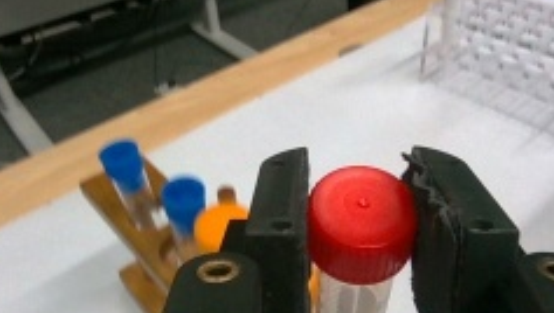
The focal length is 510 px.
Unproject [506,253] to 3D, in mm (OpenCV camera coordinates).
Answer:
(33, 14, 71)

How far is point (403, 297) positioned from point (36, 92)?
1.747 meters

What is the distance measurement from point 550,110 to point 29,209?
1.363ft

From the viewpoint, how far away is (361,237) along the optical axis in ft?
0.267

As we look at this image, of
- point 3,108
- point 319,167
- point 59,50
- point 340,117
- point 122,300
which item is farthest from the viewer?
point 59,50

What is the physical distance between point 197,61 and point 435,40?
1450mm

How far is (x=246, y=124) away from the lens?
441 mm

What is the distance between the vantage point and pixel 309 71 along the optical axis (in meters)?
0.503

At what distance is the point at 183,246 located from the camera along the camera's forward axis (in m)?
0.207

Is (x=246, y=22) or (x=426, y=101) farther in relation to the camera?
(x=246, y=22)

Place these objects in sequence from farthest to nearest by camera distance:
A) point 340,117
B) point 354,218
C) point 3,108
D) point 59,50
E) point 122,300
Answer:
point 59,50 → point 3,108 → point 340,117 → point 122,300 → point 354,218

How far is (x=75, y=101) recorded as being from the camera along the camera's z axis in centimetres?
170.5

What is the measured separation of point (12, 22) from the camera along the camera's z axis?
62.20 inches

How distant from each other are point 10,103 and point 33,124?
12.7 centimetres

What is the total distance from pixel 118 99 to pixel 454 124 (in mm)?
1447

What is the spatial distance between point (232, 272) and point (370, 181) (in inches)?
1.26

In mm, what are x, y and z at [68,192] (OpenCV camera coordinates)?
(-166, 30, 419)

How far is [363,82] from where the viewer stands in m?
0.481

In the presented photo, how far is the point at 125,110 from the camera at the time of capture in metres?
1.631

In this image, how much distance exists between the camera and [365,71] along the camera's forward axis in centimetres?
49.6

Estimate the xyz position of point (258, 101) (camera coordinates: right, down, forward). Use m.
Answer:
(-0.016, -0.050, 0.468)

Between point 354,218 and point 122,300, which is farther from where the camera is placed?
point 122,300

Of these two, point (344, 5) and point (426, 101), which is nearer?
point (426, 101)
